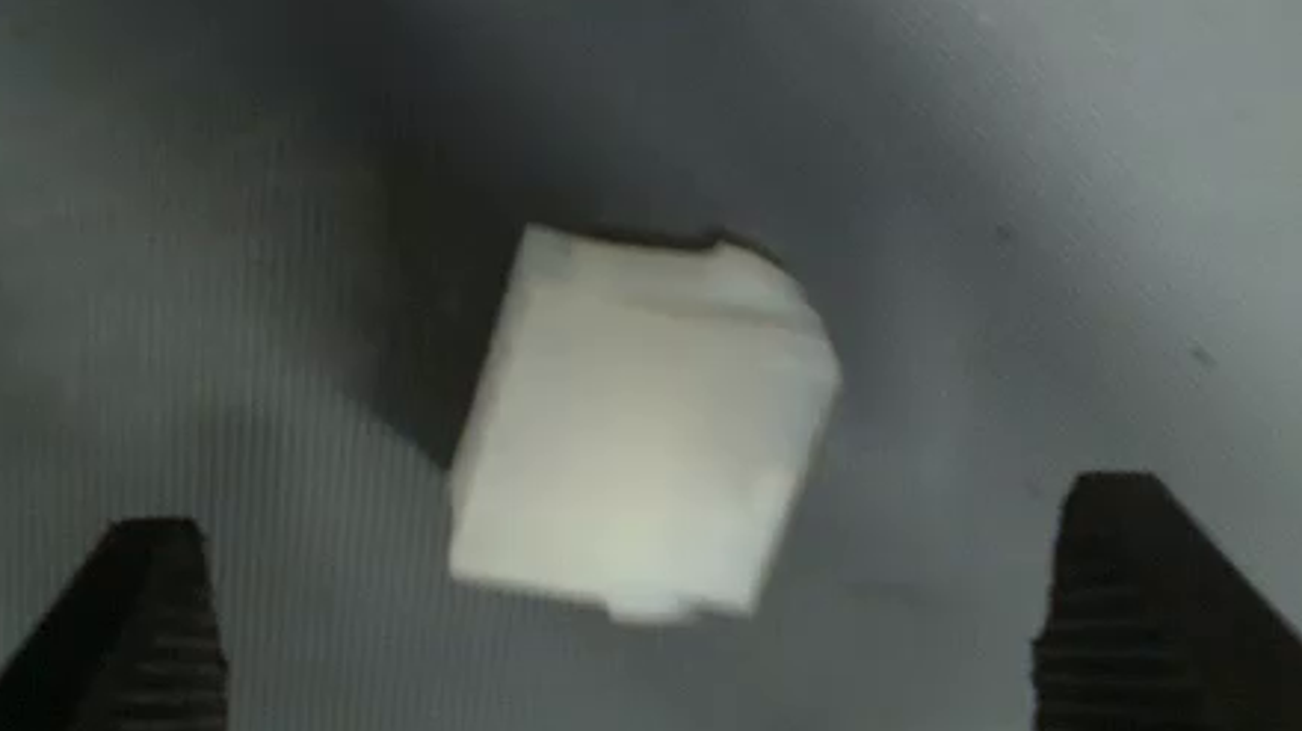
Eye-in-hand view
Check whether the width of the white terminal is under 1 centimetre. No
